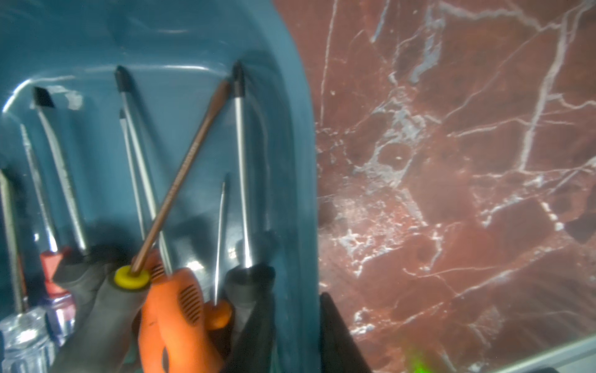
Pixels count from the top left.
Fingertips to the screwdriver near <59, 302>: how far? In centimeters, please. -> 12.1 centimeters
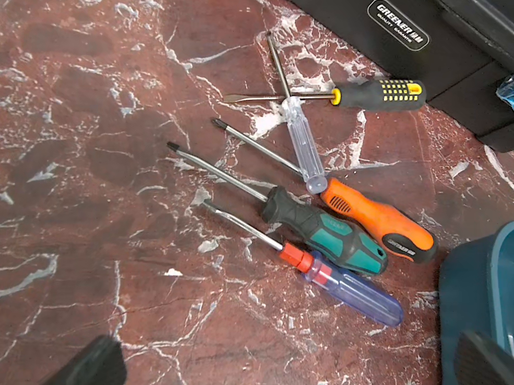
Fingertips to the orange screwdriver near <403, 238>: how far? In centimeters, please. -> 19.1 centimeters
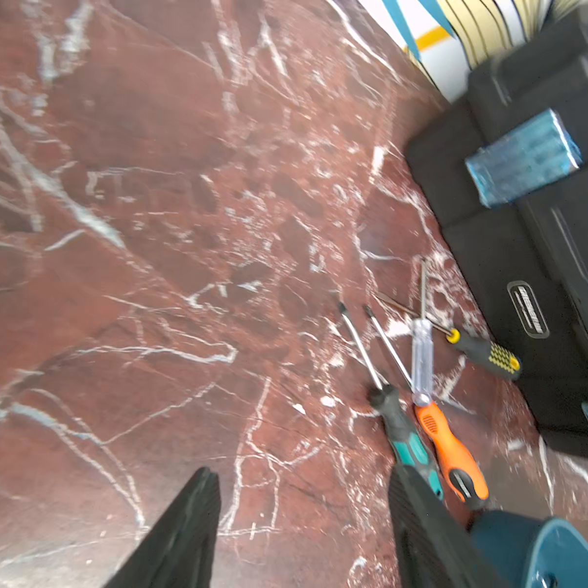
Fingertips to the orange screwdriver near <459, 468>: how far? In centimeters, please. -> 25.4 centimeters
